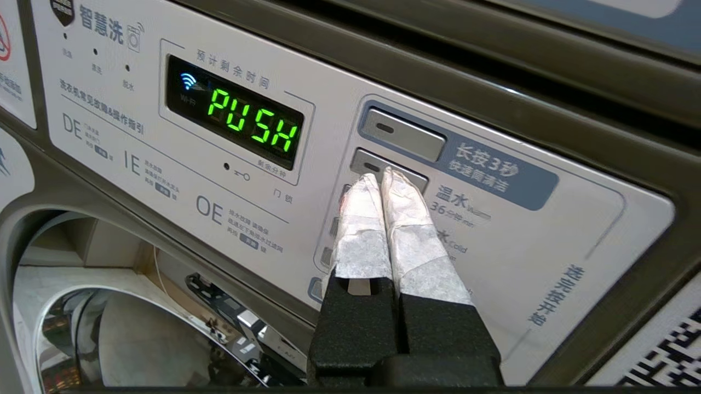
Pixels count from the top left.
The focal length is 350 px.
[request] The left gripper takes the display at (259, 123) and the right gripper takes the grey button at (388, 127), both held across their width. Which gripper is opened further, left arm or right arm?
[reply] Left arm.
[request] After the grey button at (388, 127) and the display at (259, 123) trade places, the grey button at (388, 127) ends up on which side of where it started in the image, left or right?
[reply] Left.
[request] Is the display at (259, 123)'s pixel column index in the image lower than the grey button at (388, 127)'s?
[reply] Yes.
